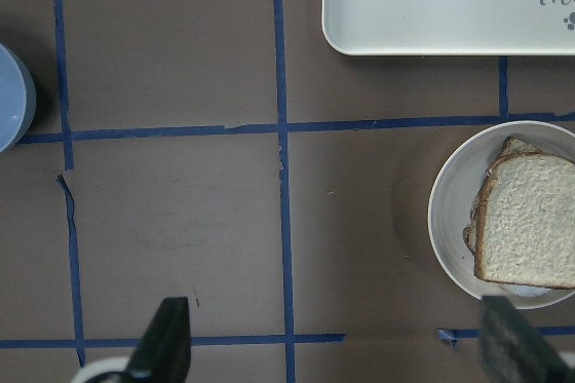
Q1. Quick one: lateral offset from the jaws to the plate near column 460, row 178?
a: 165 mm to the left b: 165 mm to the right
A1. b

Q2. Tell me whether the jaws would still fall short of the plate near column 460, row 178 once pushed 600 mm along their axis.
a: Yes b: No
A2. b

